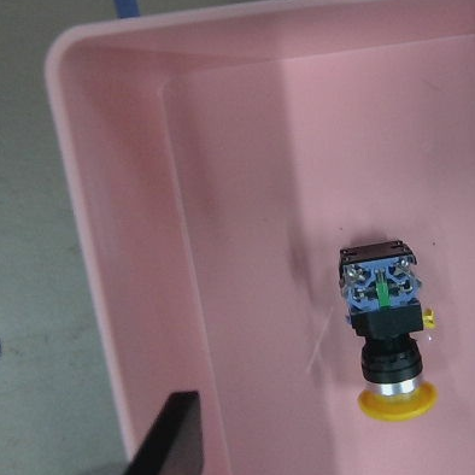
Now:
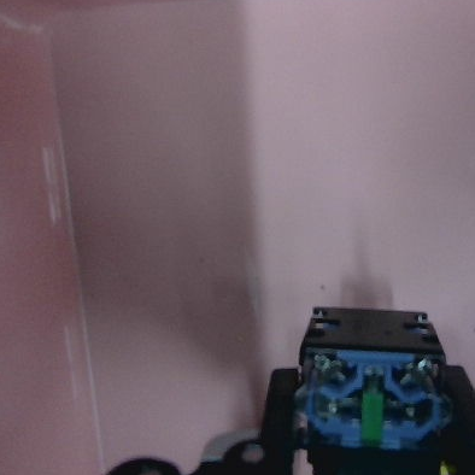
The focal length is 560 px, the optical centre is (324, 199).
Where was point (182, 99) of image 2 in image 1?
[247, 123]
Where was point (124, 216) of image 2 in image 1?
[216, 198]
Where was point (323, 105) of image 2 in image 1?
[333, 120]
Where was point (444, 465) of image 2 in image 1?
[423, 311]
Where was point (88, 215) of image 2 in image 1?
[193, 199]
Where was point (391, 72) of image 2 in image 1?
[371, 97]
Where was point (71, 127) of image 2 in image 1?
[179, 146]
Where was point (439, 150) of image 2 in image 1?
[403, 140]
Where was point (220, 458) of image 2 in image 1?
on the gripper
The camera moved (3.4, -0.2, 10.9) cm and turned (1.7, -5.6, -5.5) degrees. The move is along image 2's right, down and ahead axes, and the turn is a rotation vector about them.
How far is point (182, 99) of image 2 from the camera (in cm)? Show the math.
Same point in image 1: (247, 123)
Lens distortion: small
With the camera's turn undone = (247, 123) rotated by (-1.7, 5.6, 5.5) degrees = (309, 136)
Shift in x = 309 − 182 = 127 px
Pixels from centre = 309 − 324 = -15 px
Depth = (focal length × move right − pixels from centre × move ahead) ÷ shift = (560 × 3.4 − (-15) × 10.9) ÷ 127 = (1904 − (-163.5)) ÷ 127 = 2067.5 ÷ 127 = 16.3 cm
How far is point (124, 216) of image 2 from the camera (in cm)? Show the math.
Same point in image 1: (216, 198)
Lens distortion: small
With the camera's turn undone = (216, 198) rotated by (-1.7, 5.6, 5.5) degrees = (272, 207)
Shift in x = 272 − 124 = 148 px
Pixels from centre = 272 − 324 = -52 px
Depth = (focal length × move right − pixels from centre × move ahead) ÷ shift = (560 × 3.4 − (-52) × 10.9) ÷ 148 = (1904 − (-566.8)) ÷ 148 = 2470.8 ÷ 148 = 16.7 cm
